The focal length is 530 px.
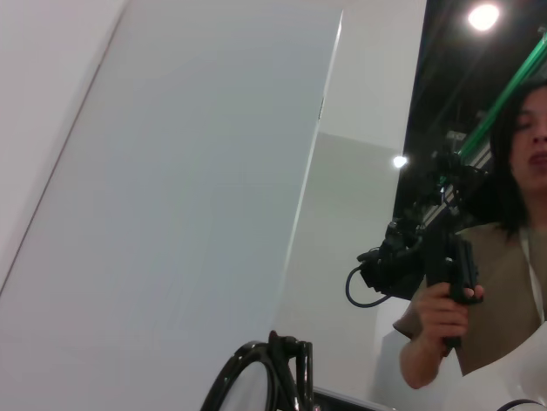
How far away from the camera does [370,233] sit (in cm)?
189.6

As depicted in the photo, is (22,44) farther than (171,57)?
No

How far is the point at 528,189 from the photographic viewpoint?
0.97 metres

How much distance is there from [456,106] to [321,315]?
109.88 inches

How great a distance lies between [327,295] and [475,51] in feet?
8.03

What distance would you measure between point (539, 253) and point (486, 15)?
2582mm

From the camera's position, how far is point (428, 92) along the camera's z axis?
4.04 metres

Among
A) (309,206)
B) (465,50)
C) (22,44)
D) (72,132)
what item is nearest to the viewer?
(22,44)

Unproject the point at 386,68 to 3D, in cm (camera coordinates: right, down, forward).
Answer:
(45.1, -54.9, 214.3)

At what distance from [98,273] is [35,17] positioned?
0.35m

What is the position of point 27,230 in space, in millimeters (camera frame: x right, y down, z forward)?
(-356, 37, 769)

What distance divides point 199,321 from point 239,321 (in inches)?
2.14

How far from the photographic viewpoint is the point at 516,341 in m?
0.88

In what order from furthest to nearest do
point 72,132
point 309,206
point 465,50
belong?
point 465,50, point 309,206, point 72,132

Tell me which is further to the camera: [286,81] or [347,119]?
[347,119]

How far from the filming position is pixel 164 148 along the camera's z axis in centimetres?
84.0

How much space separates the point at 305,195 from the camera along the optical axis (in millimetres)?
1932

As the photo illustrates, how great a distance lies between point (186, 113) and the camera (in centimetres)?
86.9

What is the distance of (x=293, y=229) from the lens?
2.645 ft

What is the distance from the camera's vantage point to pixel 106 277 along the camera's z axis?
2.467ft

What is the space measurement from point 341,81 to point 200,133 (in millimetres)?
1365

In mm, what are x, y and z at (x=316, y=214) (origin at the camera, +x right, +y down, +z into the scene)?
(155, 31, 1908)

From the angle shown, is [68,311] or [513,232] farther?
[513,232]
